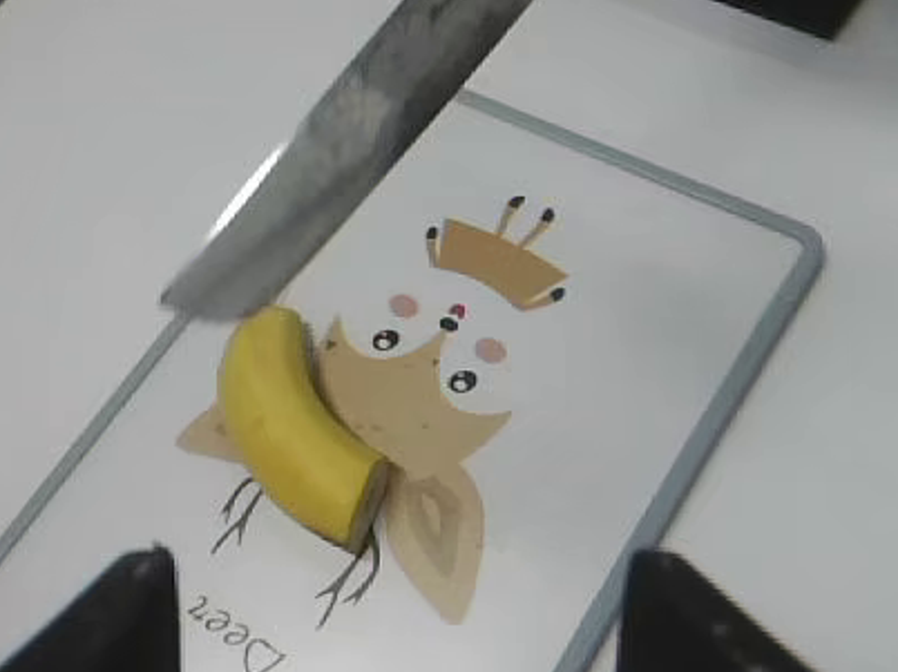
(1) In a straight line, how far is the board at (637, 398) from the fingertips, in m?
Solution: 0.303 meters in a straight line.
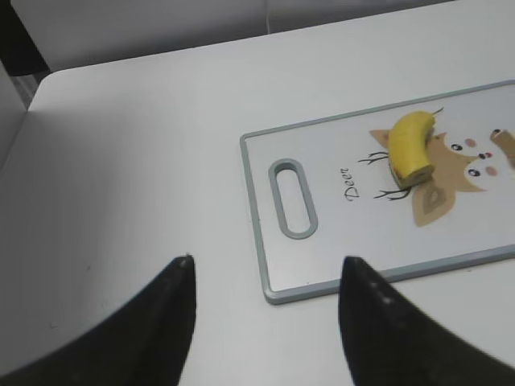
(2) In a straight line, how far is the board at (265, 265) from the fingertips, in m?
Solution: 0.256 meters in a straight line.
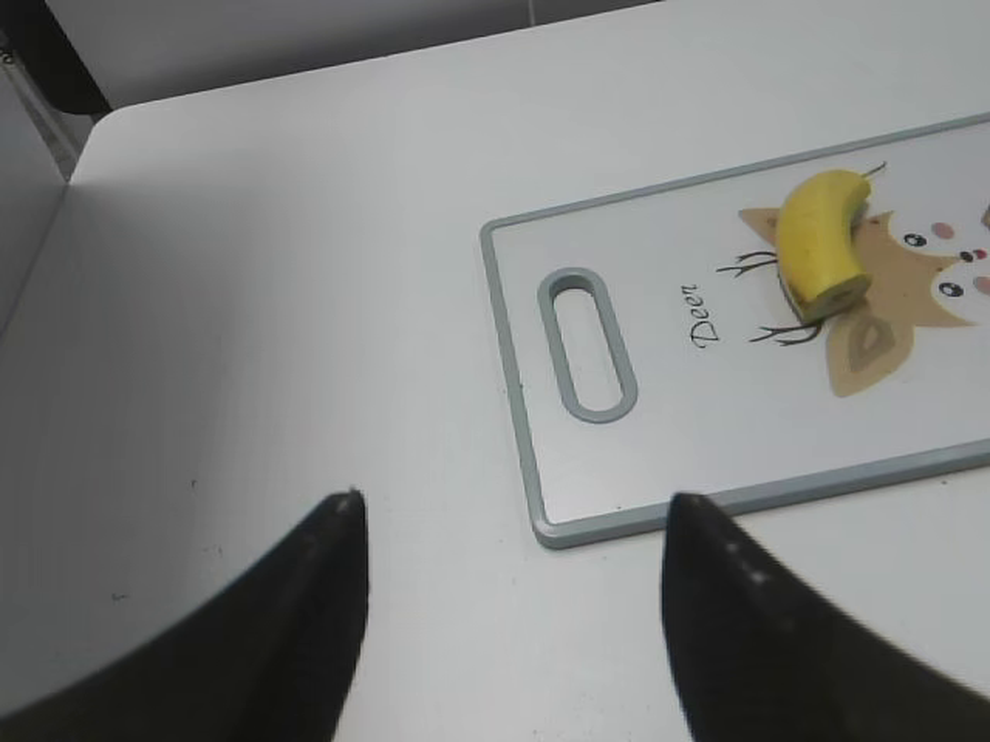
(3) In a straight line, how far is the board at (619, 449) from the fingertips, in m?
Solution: 0.251 meters in a straight line.
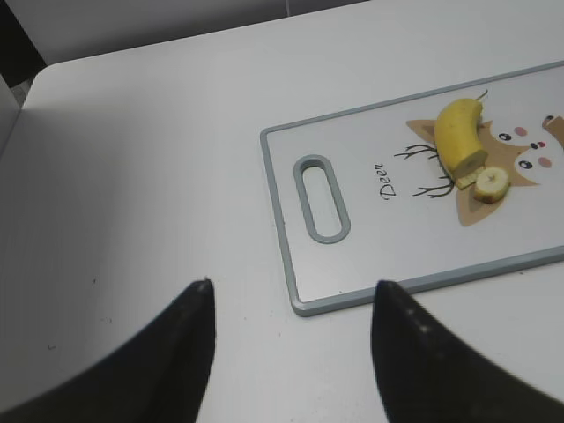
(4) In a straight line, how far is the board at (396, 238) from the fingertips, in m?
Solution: 0.265 meters in a straight line.
